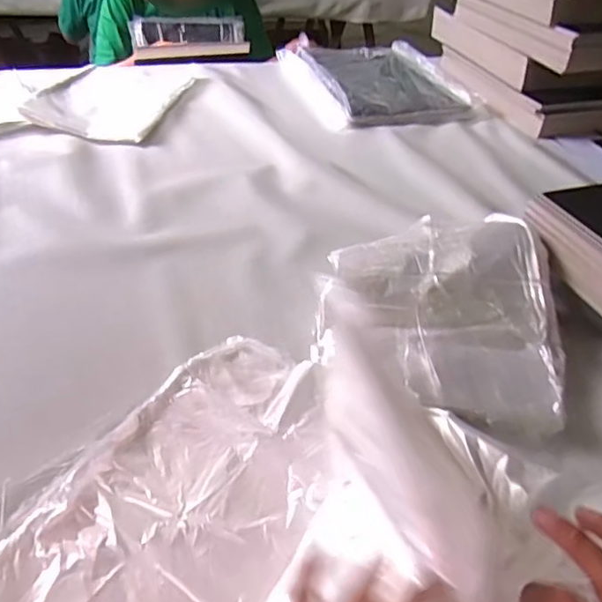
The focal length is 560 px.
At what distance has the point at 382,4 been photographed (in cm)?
223.3

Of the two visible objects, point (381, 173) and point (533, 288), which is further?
point (381, 173)

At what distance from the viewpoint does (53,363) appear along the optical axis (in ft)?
1.78

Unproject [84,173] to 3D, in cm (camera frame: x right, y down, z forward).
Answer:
(-31.8, -18.7, 82.2)

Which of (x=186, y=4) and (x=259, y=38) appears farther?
(x=259, y=38)

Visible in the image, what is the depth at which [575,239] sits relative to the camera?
568 mm

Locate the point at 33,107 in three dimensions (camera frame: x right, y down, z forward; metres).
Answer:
(-0.436, -0.314, 0.911)

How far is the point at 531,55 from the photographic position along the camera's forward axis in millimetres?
993

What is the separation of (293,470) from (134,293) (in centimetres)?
28.6

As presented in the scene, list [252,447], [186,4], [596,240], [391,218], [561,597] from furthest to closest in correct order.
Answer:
[186,4] → [391,218] → [596,240] → [252,447] → [561,597]

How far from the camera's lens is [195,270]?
0.66 metres

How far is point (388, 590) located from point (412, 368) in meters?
0.27

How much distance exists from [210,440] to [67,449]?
0.12m

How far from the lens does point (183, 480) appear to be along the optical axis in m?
0.45

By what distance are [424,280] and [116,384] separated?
31.7cm

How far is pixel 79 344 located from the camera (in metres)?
0.56

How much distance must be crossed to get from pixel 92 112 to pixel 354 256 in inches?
22.65

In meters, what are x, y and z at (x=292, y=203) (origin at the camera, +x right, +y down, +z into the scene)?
(-0.012, -0.136, 0.781)

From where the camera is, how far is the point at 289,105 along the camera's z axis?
3.545 feet

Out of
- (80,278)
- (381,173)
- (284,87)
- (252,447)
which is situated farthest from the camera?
(284,87)

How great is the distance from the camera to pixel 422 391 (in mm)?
507

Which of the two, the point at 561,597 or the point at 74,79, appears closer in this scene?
the point at 561,597

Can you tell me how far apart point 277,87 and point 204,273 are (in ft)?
2.10
